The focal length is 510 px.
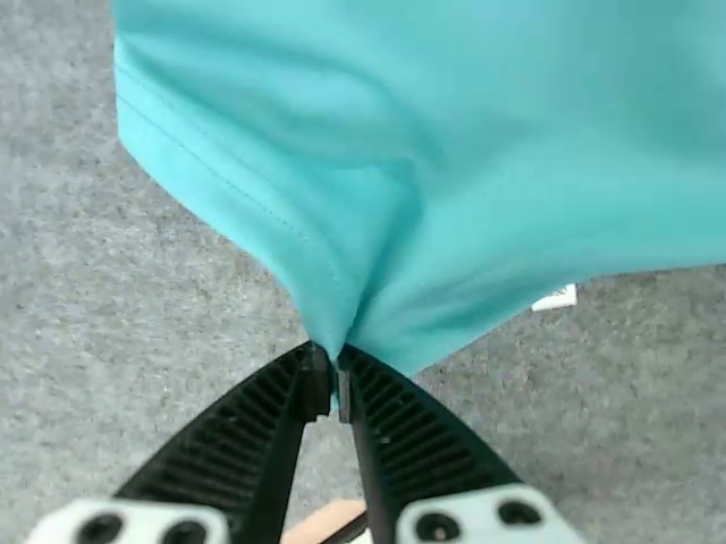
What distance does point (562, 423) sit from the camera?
21.7 centimetres

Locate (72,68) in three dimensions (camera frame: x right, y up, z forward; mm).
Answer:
(-84, 60, 157)

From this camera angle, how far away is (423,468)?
0.284 ft

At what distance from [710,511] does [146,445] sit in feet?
0.857

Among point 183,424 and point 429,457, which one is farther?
point 183,424

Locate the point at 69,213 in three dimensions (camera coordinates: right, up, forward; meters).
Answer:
(-0.096, 0.018, 0.177)

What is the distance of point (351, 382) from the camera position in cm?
11.6

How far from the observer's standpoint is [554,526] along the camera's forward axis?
71 millimetres

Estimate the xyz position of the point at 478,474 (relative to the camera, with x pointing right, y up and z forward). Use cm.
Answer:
(2.1, -3.3, 8.3)

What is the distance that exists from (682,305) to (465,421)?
9.3 cm

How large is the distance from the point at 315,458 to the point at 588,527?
135 mm

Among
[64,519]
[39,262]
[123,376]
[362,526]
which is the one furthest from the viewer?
[362,526]

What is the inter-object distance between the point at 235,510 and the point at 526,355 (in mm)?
151

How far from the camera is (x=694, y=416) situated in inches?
8.48

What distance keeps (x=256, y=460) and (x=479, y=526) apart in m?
0.038

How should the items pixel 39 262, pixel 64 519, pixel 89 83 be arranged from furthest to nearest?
1. pixel 39 262
2. pixel 89 83
3. pixel 64 519

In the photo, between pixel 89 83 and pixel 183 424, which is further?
pixel 183 424

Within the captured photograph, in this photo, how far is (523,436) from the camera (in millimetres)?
221

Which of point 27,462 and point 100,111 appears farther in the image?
point 27,462

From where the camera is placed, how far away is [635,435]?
0.722ft

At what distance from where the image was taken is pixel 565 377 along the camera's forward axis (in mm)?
207

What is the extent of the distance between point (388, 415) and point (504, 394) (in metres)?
0.125

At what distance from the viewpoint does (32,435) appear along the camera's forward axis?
0.728 feet
